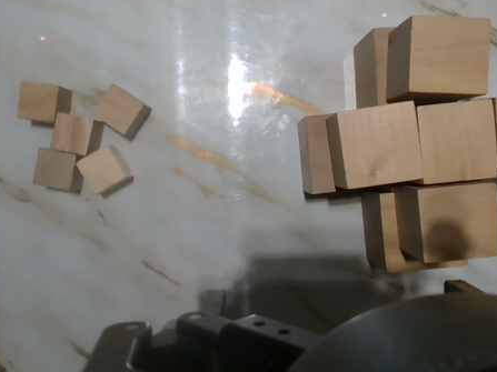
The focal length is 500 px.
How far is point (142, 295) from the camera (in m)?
0.43
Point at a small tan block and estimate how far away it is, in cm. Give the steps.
Location: (121, 110)
Edge pixels: (103, 99), (141, 124)
Size in the image = √((141 - 103)² + (124 - 99)²) = 45 px
Actual size ≈ 3.5 cm
Depth = focal length × actual size / size in the image = 500 × 3.5 / 45 = 38.9 cm
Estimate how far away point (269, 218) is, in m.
0.43
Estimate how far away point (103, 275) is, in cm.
43.0
